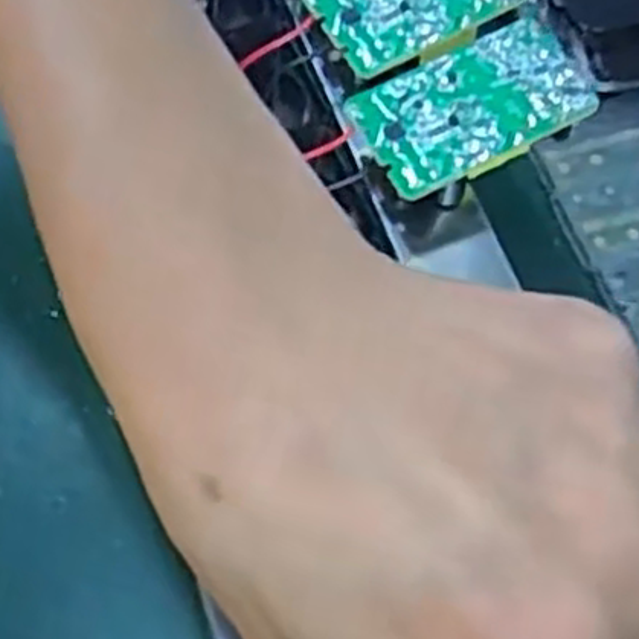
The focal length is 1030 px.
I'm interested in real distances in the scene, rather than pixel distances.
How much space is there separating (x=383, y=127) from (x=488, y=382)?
0.12 meters

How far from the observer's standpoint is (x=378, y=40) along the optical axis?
1.000 feet

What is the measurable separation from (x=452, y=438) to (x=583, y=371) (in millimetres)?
29

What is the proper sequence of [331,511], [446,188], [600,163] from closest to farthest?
[331,511]
[446,188]
[600,163]

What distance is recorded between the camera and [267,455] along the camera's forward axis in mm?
181

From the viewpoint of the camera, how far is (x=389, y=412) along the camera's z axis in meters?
0.18

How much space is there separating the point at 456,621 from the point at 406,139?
15.3cm

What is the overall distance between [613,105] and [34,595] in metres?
0.27

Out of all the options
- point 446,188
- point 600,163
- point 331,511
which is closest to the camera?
point 331,511

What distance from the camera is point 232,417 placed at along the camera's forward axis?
0.605ft

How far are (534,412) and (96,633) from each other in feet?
0.59

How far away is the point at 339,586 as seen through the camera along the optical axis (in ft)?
0.58

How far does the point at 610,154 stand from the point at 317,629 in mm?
257

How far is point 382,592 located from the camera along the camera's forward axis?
17.5 centimetres

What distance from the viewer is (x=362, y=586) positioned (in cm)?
17.6

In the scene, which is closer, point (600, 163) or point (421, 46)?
point (421, 46)

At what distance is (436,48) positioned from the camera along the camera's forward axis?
0.990ft

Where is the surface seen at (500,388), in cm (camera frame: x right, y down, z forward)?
(3.3, 1.2, 18.7)

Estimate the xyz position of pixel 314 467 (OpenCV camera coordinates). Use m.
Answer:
(-0.001, 0.026, 0.179)

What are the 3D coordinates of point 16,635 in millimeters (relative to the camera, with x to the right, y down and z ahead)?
(-91, 95, 310)

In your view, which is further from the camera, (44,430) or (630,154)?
(630,154)

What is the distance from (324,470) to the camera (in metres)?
0.18

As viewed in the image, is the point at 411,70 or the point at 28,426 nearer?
the point at 411,70
